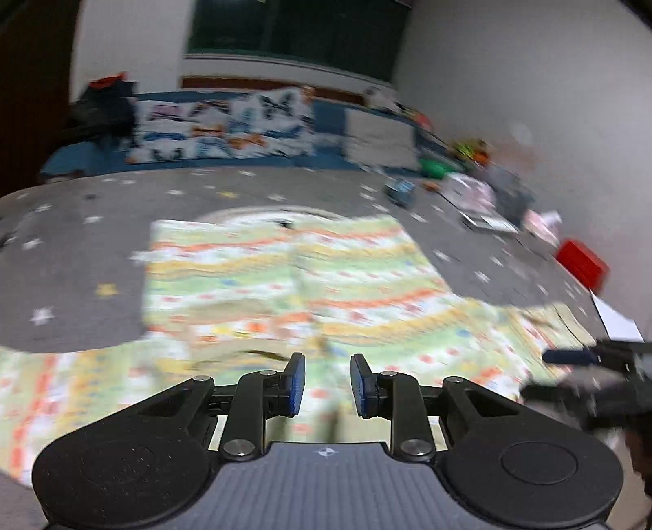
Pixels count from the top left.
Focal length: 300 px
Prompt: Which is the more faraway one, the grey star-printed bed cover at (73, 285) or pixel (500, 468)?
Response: the grey star-printed bed cover at (73, 285)

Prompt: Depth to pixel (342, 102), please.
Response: 197.5 centimeters

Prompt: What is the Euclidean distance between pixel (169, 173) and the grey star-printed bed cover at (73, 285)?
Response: 31.3 centimeters

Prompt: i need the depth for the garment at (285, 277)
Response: 30.3 centimeters

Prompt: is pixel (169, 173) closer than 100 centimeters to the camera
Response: yes

